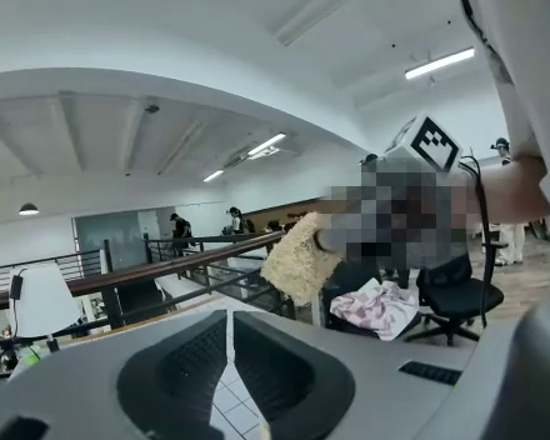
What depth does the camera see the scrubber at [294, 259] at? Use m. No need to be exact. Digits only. 0.2
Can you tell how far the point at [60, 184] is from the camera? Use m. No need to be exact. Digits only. 2.9
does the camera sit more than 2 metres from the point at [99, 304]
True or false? True
